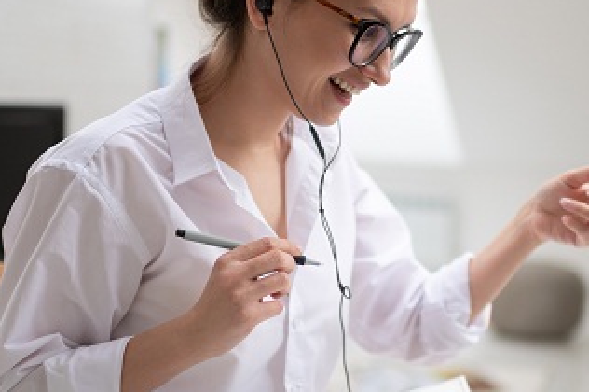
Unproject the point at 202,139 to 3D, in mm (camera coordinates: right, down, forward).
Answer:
(-120, -74, 1430)

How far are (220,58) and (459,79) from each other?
4.23 metres

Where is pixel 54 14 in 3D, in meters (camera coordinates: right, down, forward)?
(-0.86, -0.65, 4.00)

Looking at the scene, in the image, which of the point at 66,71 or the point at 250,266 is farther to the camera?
the point at 66,71

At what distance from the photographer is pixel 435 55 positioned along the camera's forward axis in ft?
19.8

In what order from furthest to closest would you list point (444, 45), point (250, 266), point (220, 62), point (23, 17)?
point (444, 45)
point (23, 17)
point (220, 62)
point (250, 266)

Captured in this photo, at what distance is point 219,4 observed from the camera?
60.1 inches

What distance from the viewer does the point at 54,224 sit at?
1.29 metres

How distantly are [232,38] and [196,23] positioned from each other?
21cm

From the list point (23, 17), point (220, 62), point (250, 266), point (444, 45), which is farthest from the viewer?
point (444, 45)

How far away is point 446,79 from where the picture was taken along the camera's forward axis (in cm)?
566

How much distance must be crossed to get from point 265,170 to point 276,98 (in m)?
0.13

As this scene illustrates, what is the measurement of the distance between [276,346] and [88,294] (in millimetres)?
273

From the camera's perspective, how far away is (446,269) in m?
1.70

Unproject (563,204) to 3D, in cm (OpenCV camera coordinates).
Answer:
(37, 1, 145)

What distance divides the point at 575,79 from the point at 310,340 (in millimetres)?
4182

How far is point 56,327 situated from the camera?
1.29m

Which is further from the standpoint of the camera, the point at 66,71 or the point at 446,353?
the point at 66,71

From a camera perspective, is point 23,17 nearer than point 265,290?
No

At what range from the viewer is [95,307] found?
1.31 m

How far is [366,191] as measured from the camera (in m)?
1.73

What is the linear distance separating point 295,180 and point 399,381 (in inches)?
114

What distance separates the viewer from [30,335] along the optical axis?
1.28 meters
